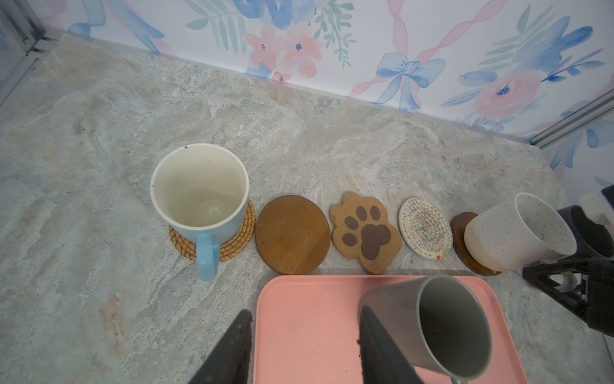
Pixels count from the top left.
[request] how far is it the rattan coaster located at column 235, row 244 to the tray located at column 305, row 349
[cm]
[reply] That's roughly 15 centimetres.
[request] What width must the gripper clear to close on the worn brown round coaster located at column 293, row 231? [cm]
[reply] The worn brown round coaster located at column 293, row 231: about 11 centimetres.
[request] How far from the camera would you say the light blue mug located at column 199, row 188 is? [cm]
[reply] Around 26 centimetres.
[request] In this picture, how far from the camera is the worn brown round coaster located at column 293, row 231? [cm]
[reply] Estimated at 31 centimetres.
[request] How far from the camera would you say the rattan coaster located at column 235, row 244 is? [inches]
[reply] The depth is 11 inches.
